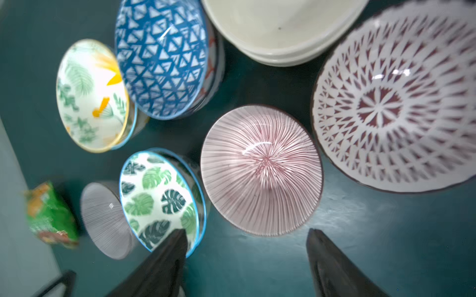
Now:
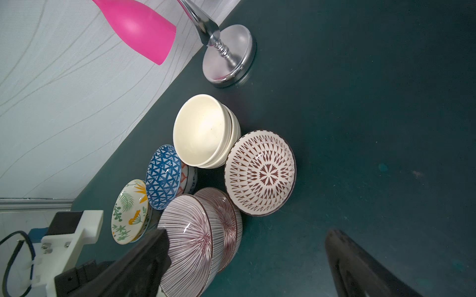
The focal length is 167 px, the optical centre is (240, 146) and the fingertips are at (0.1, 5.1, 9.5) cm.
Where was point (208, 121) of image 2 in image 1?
out of view
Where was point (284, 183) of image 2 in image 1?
[413, 135]
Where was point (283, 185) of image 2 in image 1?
[409, 137]
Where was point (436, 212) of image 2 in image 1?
out of view
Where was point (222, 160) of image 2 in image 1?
[312, 55]
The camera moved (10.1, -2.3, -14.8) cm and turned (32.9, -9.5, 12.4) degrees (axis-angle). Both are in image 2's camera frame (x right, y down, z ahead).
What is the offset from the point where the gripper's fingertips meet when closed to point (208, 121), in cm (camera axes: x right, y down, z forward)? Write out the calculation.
Same point in image 1: out of view, so can't triangulate
Estimated depth ~ 33.1 cm
Right of the camera ~ -6.2 cm
Down from the camera ~ -4.5 cm
Offset = (right, down, depth) - fingertips = (-6.2, -4.5, 33.1) - (0.1, 5.1, 9.5) = (-6.3, -9.6, 23.6) cm
Between the fingers? no
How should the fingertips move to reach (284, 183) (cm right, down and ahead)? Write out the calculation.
Same point in image 1: (413, 135)
Lens distortion: small
Without the rotation = (413, 135) rotated by (-32.9, 9.5, -12.4) degrees = (502, 191)
Parallax in x = 502 - 284 = 218 px
Pixels from centre = 502 - 240 = 262 px
Depth = (focal length * move right - pixels from centre * move ahead) / parallax = (167 * 10.1 - 262 * (-14.8)) / 218 = (1686.7 - (-3877.6)) / 218 = 5564.3 / 218 = 25.5 cm
Right of the camera ~ 6.8 cm
Down from the camera ~ 5.4 cm
Offset = (right, down, depth) - fingertips = (6.8, 5.4, 25.5) - (0.1, 5.1, 9.5) = (6.7, 0.3, 16.0) cm
Between the fingers? no
